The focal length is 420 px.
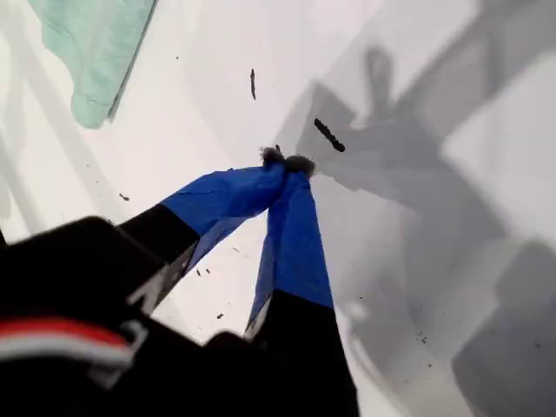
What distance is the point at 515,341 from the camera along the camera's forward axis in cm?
12.7

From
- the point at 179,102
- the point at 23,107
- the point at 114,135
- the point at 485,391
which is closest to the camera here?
the point at 485,391

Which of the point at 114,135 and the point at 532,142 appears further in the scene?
the point at 114,135

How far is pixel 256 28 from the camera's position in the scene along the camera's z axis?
0.156 m

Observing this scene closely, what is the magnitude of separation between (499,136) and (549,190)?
0.018 meters

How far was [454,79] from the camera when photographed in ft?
0.383

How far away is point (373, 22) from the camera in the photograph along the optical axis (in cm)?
12.7

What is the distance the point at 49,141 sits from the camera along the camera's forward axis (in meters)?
0.316

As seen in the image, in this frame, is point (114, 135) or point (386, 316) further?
point (114, 135)

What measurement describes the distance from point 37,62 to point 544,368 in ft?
1.076

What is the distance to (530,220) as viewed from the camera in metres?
0.115

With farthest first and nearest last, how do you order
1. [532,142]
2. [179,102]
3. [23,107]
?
[23,107], [179,102], [532,142]

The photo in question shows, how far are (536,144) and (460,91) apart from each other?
2.3 centimetres

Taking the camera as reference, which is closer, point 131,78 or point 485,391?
point 485,391

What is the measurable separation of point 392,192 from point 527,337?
0.057 m

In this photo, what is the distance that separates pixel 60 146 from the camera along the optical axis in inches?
12.05

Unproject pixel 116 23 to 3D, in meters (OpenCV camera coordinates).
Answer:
(-0.074, -0.087, 0.201)

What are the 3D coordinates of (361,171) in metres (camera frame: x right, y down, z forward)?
(0.029, -0.013, 0.144)

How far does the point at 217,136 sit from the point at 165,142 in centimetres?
4.1

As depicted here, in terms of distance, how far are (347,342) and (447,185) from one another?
0.079 m

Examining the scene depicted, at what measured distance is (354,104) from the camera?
0.455ft

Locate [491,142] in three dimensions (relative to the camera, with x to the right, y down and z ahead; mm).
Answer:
(58, -18, 115)

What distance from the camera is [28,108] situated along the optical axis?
0.326 metres
